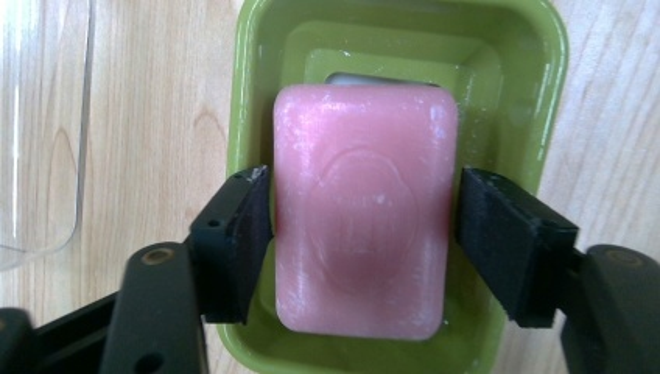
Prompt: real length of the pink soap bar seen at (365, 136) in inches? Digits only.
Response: 2.5

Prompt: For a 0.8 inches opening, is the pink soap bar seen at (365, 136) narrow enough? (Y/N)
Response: N

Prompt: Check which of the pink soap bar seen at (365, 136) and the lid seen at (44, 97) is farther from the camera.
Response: lid

